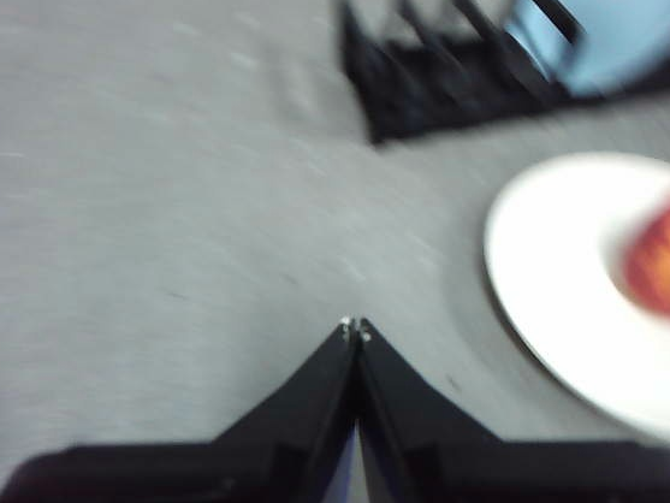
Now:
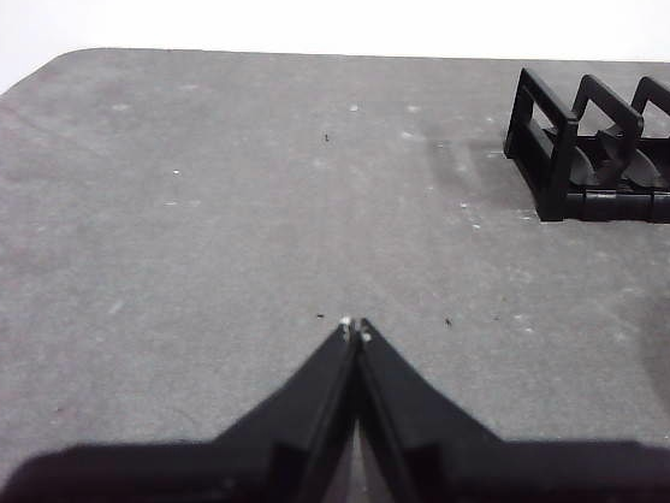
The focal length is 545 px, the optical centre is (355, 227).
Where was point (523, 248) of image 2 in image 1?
[352, 184]
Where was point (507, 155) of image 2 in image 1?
[339, 72]
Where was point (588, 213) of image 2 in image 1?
[406, 131]
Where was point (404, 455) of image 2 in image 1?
on the gripper
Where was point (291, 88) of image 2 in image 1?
[114, 15]
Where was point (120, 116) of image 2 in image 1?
out of view
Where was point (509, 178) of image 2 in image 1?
[341, 102]
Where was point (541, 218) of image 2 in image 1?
[368, 144]
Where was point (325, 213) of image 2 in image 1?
[171, 183]
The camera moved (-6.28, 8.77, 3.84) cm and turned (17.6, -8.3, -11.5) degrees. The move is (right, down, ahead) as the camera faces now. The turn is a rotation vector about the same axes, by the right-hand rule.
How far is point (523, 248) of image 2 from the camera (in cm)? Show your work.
Match in image 1: (352, 184)
Lens distortion: small
Without the rotation = (352, 184) rotated by (-17.6, 8.3, 11.5) degrees = (424, 362)
Parallax in y = 362 - 248 = 114 px
Pixels from centre = 362 - 227 = 135 px
Depth = (focal length * move down - pixels from centre * move ahead) / parallax = (545 * 8.77 - 135 * 3.84) / 114 = (4779.65 - 518.4) / 114 = 4261.25 / 114 = 37.4 cm
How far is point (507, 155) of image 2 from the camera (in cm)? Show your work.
Match in image 1: (339, 72)
Lens distortion: small
Without the rotation = (339, 72) rotated by (-17.6, 8.3, 11.5) degrees = (431, 250)
Parallax in y = 250 - 155 = 95 px
Pixels from centre = 250 - 227 = 23 px
Depth = (focal length * move down - pixels from centre * move ahead) / parallax = (545 * 8.77 - 23 * 3.84) / 95 = (4779.65 - 88.32) / 95 = 4691.33 / 95 = 49.4 cm
